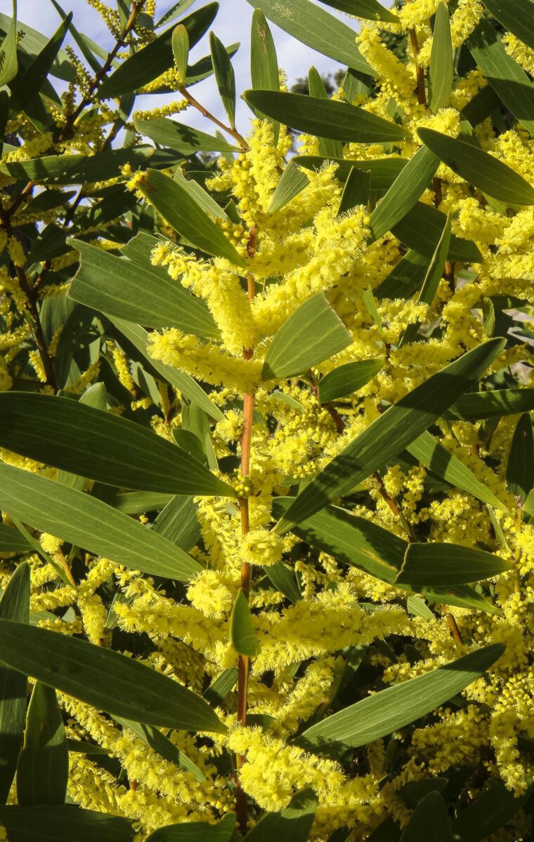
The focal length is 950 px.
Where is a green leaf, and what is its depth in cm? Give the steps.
Location: (391, 432)
Endpoints: (277, 530), (503, 339)
Apparent size = √((503 - 277)² + (530 - 339)²) = 296 px
Physical size ≈ 12.0 cm
Distance = focal length · physical size / apparent size = 950 · 12.0 / 296 = 38.5 cm
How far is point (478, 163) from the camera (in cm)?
45.5
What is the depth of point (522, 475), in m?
0.545
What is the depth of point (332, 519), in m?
0.428
